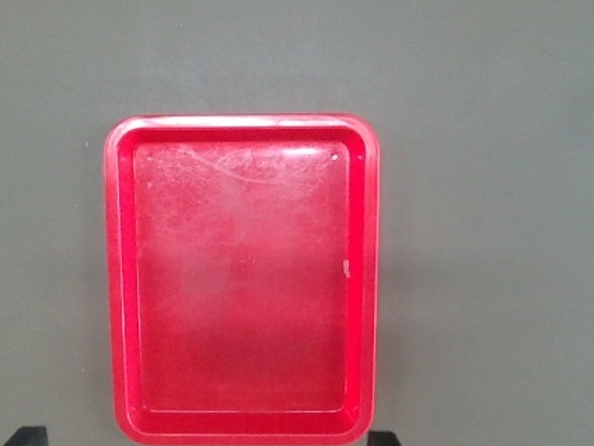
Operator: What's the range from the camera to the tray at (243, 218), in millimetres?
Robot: about 555 millimetres
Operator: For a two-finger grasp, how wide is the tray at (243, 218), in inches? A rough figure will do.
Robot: about 10 inches
